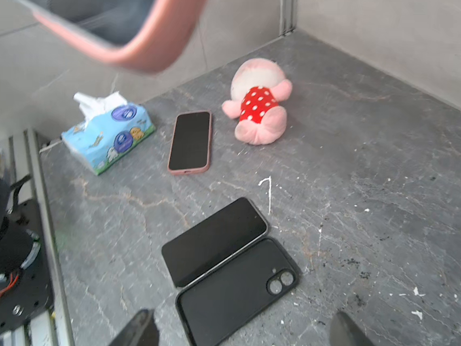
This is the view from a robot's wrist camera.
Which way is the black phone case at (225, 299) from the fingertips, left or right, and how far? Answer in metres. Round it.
Left: 0.03 m
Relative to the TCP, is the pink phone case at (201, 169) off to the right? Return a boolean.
False
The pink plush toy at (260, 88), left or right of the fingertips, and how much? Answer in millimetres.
Right: 24 mm
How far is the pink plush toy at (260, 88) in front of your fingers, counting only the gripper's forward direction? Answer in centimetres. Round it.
44 cm
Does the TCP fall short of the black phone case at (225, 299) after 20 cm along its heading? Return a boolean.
False
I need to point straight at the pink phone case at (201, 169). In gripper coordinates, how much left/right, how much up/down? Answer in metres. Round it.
Left: 0.08 m, down: 0.12 m
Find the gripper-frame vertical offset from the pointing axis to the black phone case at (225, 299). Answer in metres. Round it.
Down: 0.20 m
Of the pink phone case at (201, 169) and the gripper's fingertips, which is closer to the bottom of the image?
The gripper's fingertips
